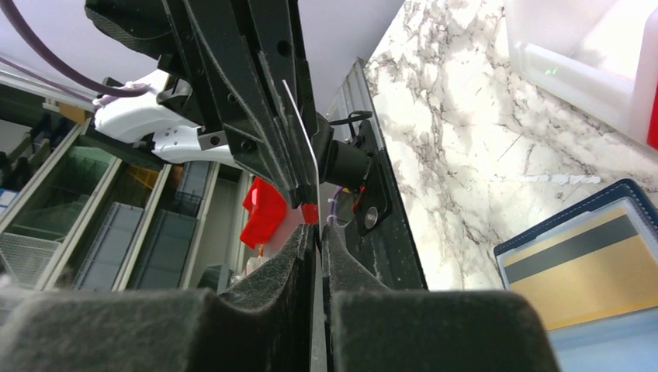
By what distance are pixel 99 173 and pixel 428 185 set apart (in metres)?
2.721

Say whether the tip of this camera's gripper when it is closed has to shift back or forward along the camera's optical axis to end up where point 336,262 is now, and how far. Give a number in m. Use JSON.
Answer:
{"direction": "back", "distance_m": 0.053}

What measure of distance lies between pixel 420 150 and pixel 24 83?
0.751 metres

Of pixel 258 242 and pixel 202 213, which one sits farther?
pixel 202 213

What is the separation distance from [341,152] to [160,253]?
2.139m

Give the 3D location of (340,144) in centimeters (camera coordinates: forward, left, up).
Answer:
(47.1, -1.3, 6.1)

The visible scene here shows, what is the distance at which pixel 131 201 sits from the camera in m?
2.335

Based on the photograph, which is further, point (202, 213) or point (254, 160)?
point (202, 213)

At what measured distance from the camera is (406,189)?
0.405 m

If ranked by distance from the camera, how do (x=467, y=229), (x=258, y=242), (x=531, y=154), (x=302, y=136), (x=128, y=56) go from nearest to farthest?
(x=302, y=136) < (x=531, y=154) < (x=467, y=229) < (x=128, y=56) < (x=258, y=242)

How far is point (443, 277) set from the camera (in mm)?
313

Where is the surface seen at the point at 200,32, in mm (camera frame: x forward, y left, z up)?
(166, 65, 77)

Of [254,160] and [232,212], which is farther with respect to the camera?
[232,212]

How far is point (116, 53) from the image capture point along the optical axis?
0.625m

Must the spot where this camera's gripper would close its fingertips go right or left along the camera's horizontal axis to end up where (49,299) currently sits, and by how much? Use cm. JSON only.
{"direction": "left", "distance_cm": 2.3}

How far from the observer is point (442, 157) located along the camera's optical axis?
36.1 cm

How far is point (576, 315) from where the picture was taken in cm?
19.7

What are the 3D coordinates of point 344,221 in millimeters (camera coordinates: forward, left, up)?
(528, -22, -52)

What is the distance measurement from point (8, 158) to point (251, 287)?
10.154 feet

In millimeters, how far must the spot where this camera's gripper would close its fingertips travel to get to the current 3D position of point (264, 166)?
63

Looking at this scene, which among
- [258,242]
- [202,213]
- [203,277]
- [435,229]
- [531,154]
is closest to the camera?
[531,154]

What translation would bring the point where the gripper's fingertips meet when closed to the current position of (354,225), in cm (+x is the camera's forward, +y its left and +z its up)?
(34.5, -4.0, -3.6)

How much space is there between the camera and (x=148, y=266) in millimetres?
2131

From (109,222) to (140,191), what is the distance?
0.298 m

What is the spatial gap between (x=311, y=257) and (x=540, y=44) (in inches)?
8.98

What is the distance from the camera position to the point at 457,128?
13.92 inches

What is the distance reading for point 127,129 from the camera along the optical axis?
0.424 m
